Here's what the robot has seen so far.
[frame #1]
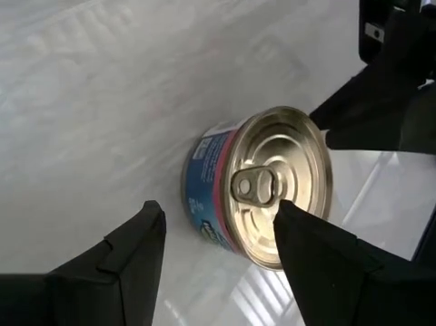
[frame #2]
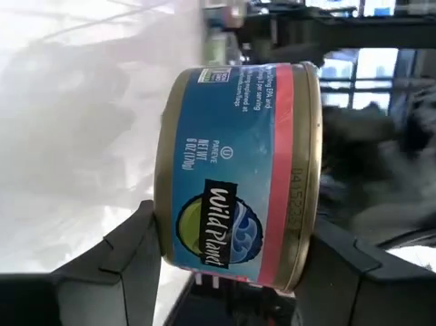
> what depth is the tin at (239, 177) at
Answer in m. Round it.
It's 0.08 m away.
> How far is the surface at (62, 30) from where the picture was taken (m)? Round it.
It's about 0.18 m away.
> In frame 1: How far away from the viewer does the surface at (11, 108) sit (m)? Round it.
It's about 0.12 m away.
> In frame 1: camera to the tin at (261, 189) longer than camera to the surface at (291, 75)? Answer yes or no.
No
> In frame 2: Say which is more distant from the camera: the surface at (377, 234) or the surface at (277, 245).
Looks like the surface at (377, 234).
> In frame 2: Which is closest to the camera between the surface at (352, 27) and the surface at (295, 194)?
The surface at (295, 194) is closer to the camera.
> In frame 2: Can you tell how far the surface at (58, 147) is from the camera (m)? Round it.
0.18 m.
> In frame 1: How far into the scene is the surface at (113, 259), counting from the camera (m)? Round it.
It's about 0.06 m away.
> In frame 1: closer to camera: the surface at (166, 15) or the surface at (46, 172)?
The surface at (46, 172) sits closer.
